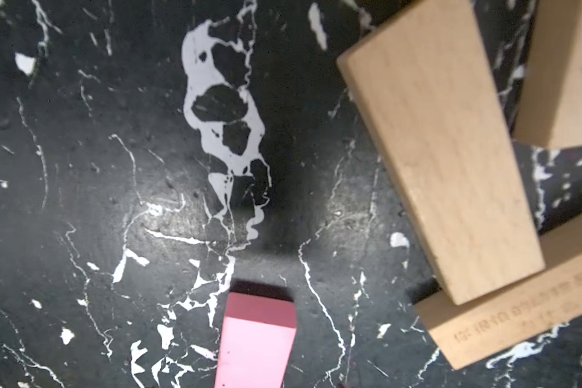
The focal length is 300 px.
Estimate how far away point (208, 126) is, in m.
0.100
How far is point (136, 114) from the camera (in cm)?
10.0
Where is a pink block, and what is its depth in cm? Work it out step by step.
Location: (258, 330)
Edges: (219, 354), (286, 366)
Size in pixels = sqrt((286 - 219)^2 + (366 - 354)^2) = 68 px
True size: about 2.8 cm
Distance = focal length * true size / size in pixels = 300 * 2.8 / 68 = 12.4 cm
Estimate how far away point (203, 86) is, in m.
0.095
